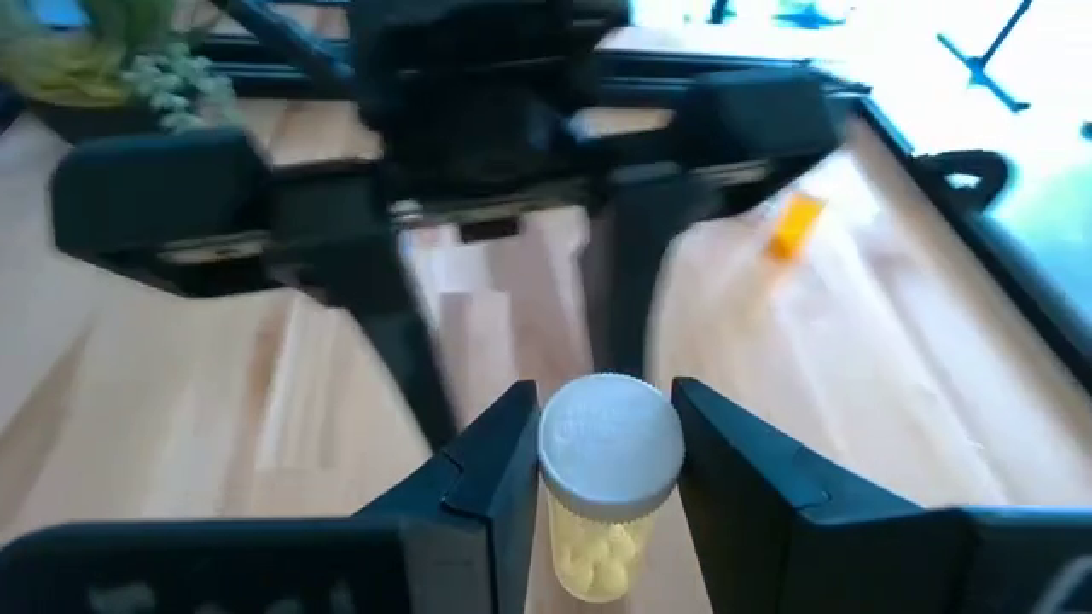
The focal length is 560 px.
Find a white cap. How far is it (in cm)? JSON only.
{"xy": [611, 447], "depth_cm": 9.4}
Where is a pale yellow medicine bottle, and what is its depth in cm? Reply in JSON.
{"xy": [601, 512], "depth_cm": 9.0}
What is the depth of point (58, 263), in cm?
33.3
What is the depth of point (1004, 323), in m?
0.387
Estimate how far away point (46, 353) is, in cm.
29.5
